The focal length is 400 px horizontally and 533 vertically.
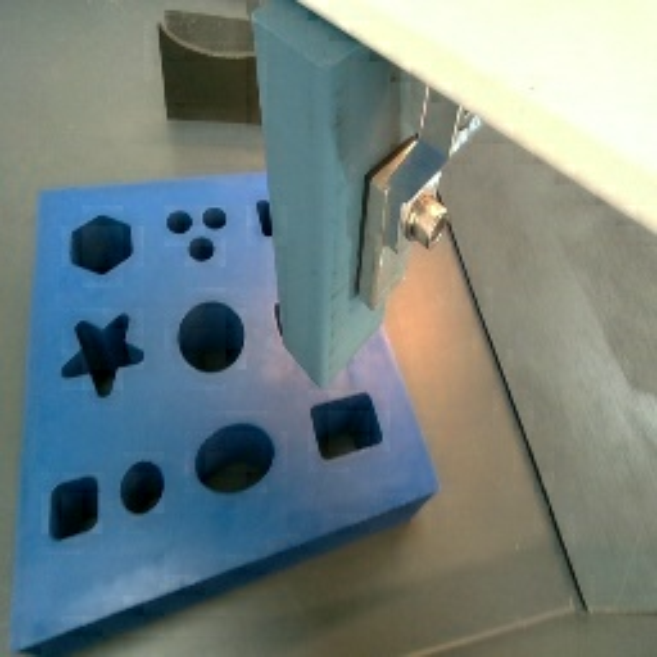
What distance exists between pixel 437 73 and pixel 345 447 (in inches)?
9.71

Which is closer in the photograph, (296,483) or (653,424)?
(296,483)

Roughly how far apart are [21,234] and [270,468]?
26.9 cm

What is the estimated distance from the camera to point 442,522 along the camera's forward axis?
29.3 cm

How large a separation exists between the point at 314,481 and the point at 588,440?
0.725ft

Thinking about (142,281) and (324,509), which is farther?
(142,281)

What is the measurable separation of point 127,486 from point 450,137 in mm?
211

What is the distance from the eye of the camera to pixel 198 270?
28.7 cm

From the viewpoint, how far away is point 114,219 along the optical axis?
29.4cm

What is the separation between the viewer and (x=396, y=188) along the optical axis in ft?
0.383

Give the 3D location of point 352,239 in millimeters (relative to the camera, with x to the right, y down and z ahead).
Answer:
(10, -22, 130)

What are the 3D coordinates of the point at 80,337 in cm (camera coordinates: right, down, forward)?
(-15.3, 0.3, 25.5)

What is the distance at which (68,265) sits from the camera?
0.884ft

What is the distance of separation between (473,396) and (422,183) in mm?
264

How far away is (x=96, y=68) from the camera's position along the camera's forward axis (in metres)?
0.445

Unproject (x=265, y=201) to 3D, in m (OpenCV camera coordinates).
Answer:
(-0.046, -0.081, 0.332)

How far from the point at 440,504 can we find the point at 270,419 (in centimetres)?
14.1

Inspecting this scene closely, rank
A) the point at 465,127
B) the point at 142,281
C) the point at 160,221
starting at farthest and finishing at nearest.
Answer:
the point at 160,221 > the point at 142,281 > the point at 465,127

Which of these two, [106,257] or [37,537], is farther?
[106,257]

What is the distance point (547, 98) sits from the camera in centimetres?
6.6

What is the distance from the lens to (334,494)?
0.236 m

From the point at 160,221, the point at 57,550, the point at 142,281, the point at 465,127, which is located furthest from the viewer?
the point at 160,221

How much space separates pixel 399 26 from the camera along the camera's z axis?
7.7 centimetres
